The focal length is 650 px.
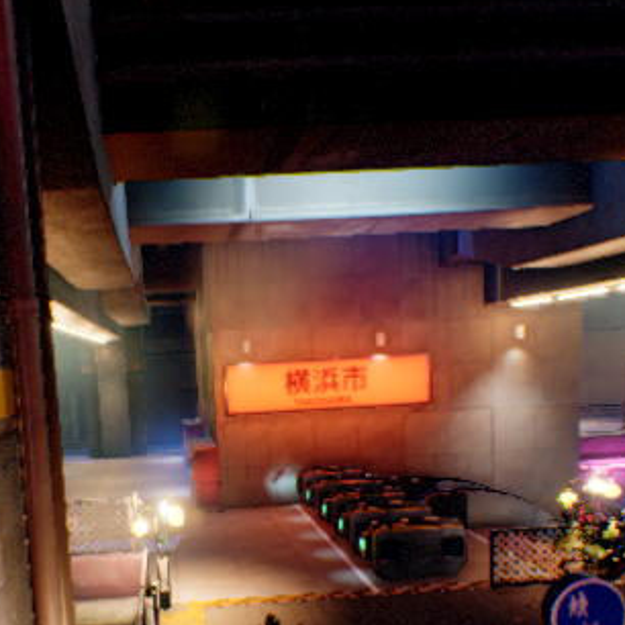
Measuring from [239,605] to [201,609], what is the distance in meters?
0.79

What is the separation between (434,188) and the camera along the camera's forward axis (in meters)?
14.8

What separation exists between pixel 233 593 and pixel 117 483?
1436 centimetres

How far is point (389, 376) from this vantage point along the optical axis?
22103 mm

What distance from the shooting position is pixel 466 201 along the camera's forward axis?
49.0ft

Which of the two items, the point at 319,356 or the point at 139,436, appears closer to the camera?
the point at 319,356

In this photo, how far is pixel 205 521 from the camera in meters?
18.9

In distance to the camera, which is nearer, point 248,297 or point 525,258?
point 525,258

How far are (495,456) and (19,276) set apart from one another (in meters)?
21.0

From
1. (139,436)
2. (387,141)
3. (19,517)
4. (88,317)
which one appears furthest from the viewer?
(139,436)

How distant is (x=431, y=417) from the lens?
2255 cm

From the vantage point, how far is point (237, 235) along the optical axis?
15224 millimetres

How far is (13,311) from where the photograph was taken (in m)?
4.18

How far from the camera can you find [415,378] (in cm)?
2231

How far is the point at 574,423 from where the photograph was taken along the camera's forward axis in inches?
930

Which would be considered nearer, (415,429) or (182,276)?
(415,429)

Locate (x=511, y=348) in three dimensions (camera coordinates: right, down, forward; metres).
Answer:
(6.37, 1.42, 23.31)

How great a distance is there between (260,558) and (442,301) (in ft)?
36.7

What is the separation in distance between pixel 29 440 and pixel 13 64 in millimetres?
2473

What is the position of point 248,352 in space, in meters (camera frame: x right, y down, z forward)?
(-2.13, 1.35, 20.89)

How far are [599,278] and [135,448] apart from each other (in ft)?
78.2

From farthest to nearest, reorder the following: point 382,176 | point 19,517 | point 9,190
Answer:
point 382,176 > point 19,517 > point 9,190

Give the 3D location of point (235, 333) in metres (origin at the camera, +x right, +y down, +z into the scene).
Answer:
(-2.57, 0.78, 21.27)
